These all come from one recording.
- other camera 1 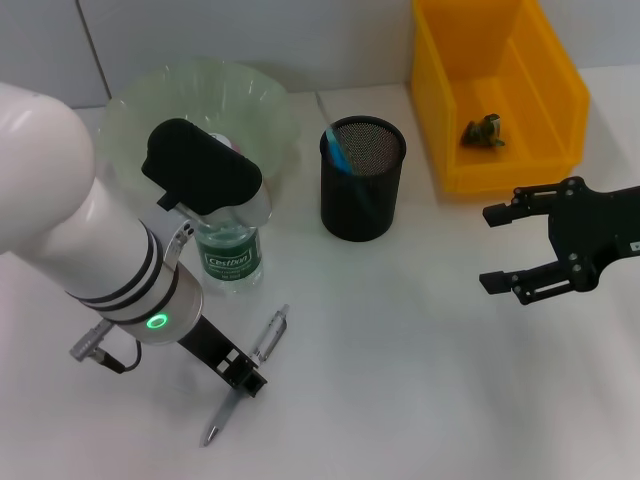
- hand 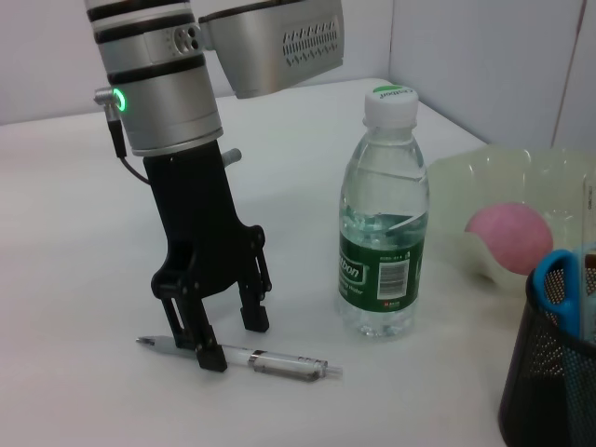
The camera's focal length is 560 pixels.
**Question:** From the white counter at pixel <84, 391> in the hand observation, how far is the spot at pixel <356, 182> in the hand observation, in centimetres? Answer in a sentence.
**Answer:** My estimate is 22.7 cm.

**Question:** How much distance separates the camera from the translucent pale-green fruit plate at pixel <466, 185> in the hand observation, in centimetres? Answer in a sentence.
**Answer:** That's 54.7 cm.

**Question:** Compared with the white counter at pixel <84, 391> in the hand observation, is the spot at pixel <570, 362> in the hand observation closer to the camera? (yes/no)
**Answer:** yes

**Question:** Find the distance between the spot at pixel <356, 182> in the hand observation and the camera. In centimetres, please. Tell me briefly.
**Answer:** Close to 35.9 cm.

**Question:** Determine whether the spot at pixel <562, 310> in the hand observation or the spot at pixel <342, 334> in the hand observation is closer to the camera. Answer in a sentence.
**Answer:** It's the spot at pixel <562, 310> in the hand observation.

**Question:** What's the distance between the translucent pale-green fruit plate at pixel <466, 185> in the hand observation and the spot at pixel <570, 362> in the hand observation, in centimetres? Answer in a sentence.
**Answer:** I get 29.2 cm.

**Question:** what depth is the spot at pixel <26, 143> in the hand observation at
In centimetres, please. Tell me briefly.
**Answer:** 72.3 cm or so.

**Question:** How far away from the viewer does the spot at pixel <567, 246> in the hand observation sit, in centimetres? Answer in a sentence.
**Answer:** I'd estimate 50.9 cm.

